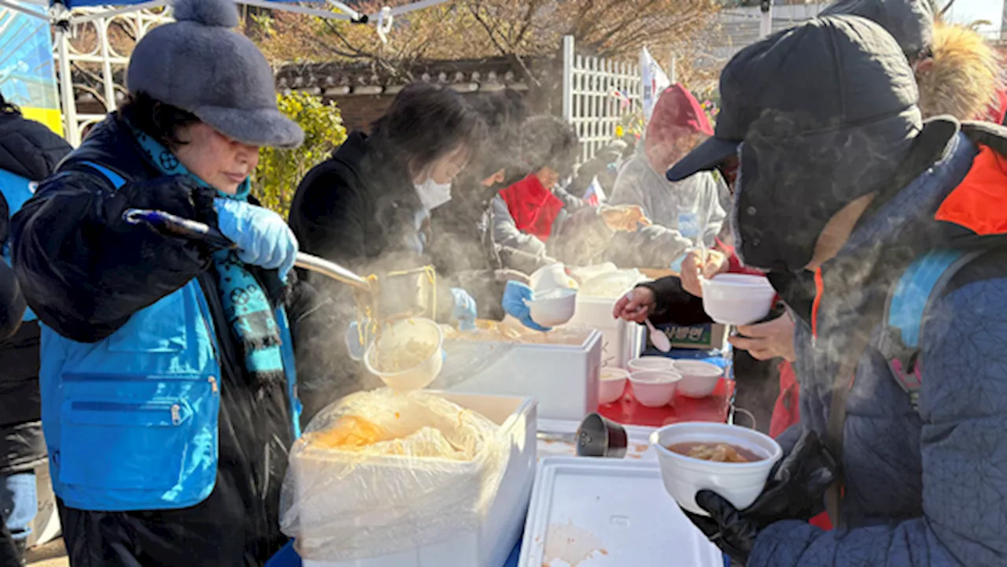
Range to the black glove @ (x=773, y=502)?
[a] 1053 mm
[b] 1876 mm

[a]

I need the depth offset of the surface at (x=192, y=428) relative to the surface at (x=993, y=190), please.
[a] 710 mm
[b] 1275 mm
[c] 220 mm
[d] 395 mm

[d]

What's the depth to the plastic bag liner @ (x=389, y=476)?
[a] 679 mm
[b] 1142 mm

[b]

